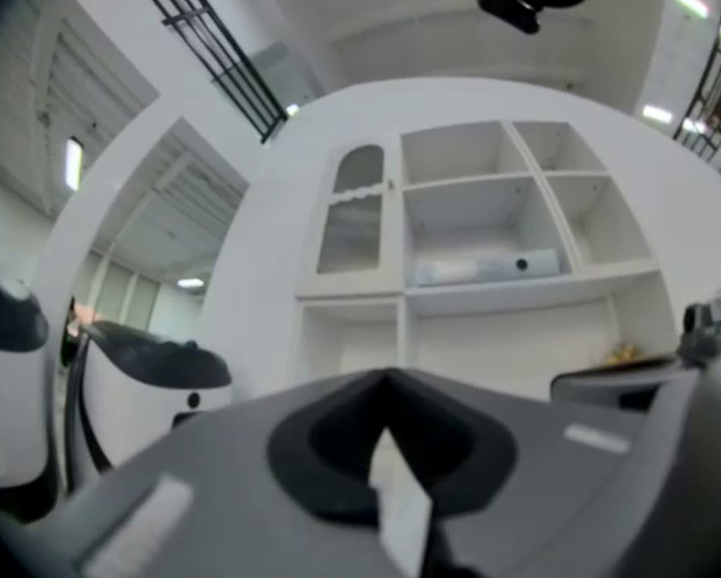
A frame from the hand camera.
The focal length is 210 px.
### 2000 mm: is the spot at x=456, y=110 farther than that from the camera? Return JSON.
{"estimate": false}

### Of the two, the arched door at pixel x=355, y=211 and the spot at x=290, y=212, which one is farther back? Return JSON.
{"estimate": "spot at x=290, y=212"}

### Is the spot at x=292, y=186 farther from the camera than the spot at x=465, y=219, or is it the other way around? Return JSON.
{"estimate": "spot at x=292, y=186"}

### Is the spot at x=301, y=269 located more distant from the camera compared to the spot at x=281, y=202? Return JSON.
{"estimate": false}

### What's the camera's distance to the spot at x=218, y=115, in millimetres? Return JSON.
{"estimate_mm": 1115}

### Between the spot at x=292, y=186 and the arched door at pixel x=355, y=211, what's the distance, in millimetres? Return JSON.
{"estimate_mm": 871}

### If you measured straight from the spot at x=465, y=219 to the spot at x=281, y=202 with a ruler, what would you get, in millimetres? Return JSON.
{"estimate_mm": 1070}

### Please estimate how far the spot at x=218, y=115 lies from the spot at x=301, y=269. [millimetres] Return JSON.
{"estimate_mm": 1661}

